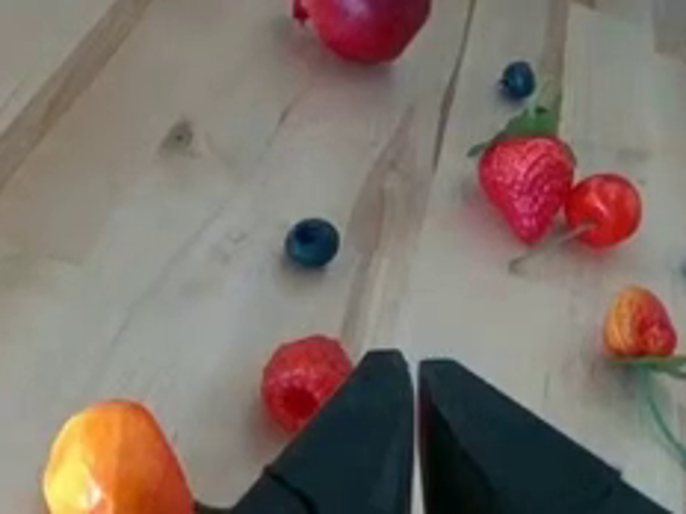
Estimate the true distance between the surface at column 288, row 347 and the table at column 415, row 314. [cm] Format: JSON
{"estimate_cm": 5.5}
Estimate the true distance between the surface at column 483, row 57 and the surface at column 78, row 361. [cm] Format: JSON
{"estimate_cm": 23.5}
Estimate the true distance between the surface at column 149, row 450 and the surface at column 184, row 98. [cm] Format: JSON
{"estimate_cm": 16.4}
Estimate the true distance between the surface at column 477, row 474 and the surface at column 663, row 243. [cm] Format: JSON
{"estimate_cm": 30.3}
Range to the surface at column 663, row 243, in cm? Format: JSON
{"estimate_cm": 36.1}
Tell me whether the table at column 415, row 314 is closer to the camera than the surface at column 78, row 361. Format: JSON
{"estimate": false}
How far off is the surface at column 477, row 474 from whoever took this picture, in cm? Format: JSON
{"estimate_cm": 7.9}
From where the camera is, is the surface at column 184, row 98 the more distant one compared to the surface at column 149, row 450? Format: JSON
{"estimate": true}
